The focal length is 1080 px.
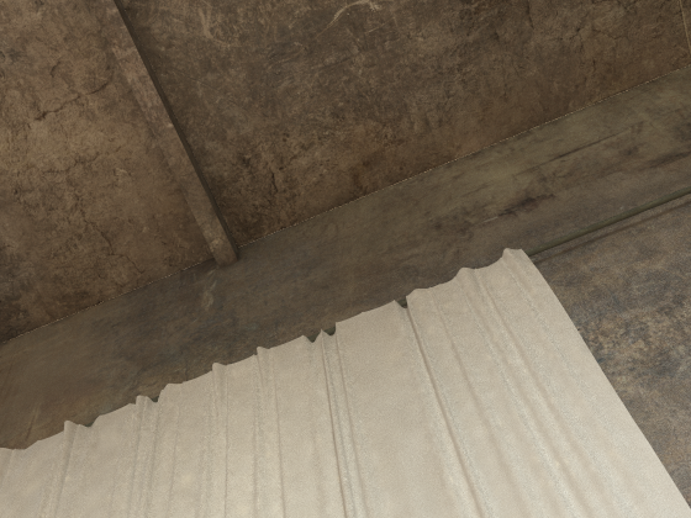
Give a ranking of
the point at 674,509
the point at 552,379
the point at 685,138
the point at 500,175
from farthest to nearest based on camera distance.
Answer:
the point at 500,175
the point at 685,138
the point at 552,379
the point at 674,509

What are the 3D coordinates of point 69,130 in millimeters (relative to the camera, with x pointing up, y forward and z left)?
(1145, 10357, 2512)

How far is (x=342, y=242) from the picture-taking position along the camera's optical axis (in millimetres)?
9968

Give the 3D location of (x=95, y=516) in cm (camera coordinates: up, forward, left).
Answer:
(-165, 688, 161)

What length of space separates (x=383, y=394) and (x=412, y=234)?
9.32 feet

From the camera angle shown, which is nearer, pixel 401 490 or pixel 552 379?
pixel 401 490

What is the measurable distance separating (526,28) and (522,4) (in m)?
0.22

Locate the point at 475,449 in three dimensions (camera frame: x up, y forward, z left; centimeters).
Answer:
(-106, 597, -73)

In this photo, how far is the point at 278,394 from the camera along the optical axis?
7.39 metres

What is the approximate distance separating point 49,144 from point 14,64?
2.43 ft

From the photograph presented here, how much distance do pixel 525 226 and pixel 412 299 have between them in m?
1.36

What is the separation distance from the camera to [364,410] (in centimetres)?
681

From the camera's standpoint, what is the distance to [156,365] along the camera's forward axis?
9079mm

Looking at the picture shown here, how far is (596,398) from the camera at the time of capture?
19.6 feet

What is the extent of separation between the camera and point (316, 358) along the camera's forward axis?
7.79 metres

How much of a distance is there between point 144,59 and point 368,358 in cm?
397

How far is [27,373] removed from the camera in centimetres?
1003

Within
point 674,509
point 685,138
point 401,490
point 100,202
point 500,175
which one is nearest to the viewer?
point 674,509

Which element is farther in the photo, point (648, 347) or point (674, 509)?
point (648, 347)

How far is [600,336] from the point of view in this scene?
6.85 m

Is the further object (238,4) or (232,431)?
(238,4)

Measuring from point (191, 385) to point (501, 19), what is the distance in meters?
4.62

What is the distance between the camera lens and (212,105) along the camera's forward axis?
10.4 m
